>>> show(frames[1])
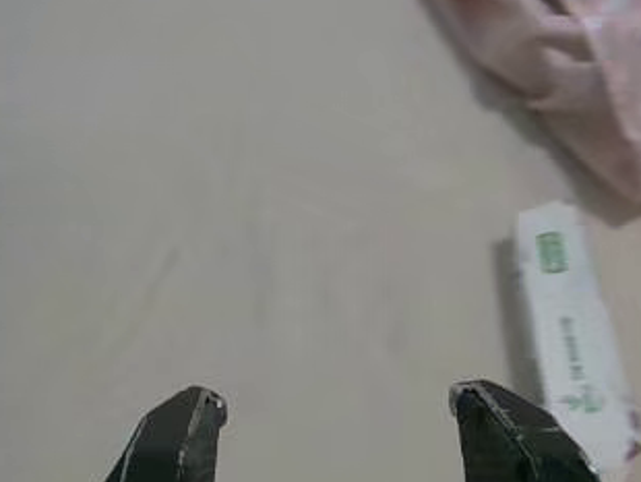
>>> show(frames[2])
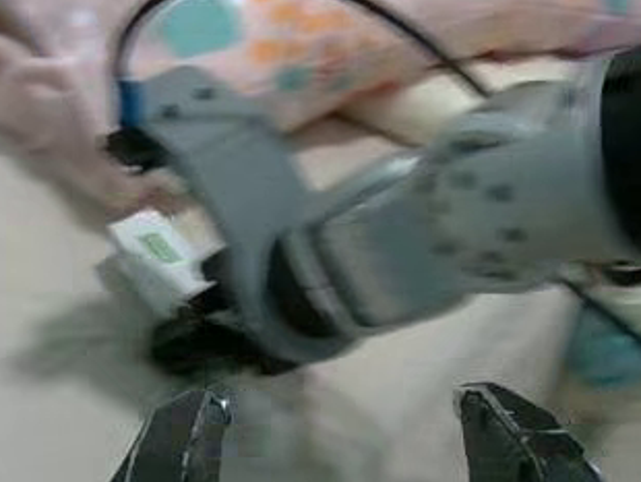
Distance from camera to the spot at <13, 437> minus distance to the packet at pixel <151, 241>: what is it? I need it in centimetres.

-7.7 centimetres

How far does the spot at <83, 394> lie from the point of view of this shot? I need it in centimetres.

37.4 centimetres

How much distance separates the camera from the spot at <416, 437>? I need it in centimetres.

40.1 centimetres

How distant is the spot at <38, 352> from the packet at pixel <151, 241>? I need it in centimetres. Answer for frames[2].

8.1 centimetres

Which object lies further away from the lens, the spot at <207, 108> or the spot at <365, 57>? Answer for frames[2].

the spot at <365, 57>

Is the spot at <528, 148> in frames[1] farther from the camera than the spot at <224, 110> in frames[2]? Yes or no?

yes

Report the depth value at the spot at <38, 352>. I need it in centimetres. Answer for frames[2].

39.2 centimetres

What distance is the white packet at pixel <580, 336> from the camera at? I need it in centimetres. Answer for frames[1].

40.5 centimetres

